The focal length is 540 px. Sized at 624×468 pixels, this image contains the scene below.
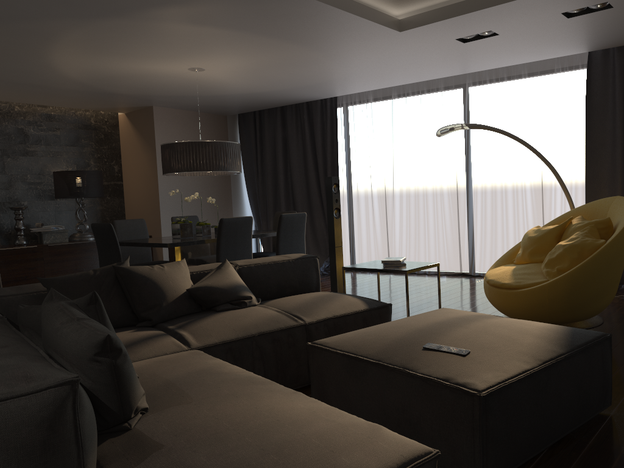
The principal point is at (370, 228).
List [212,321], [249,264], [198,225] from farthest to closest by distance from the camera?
[198,225]
[249,264]
[212,321]

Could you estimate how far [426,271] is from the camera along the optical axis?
739 cm

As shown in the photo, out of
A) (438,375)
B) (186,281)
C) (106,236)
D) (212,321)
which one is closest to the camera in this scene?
(438,375)

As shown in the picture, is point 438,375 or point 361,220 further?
point 361,220

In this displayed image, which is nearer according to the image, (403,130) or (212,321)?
(212,321)

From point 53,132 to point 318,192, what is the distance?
12.2 ft

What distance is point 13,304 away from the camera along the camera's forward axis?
2783 mm

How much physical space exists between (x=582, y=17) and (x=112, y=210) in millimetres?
6797

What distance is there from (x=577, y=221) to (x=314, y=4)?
2.75 m

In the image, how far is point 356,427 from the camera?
159cm

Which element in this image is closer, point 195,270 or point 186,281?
point 186,281

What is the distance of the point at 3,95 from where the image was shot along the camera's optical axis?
6.43m

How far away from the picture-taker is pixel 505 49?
5.34 meters

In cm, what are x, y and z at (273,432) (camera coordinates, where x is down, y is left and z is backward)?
(58, 28, -153)

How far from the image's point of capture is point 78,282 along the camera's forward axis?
290 cm

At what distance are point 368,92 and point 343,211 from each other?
5.80 feet

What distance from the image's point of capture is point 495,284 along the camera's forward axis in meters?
4.28

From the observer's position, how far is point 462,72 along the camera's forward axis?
6.26m

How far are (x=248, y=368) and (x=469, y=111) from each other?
16.3 feet

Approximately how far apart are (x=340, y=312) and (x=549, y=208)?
4.01 metres

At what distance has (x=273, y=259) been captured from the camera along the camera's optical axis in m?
3.89

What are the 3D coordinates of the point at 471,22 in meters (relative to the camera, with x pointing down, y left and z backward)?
(-1.72, -0.84, -4.46)

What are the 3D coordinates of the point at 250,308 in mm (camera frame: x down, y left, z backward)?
(481, 723, -3221)
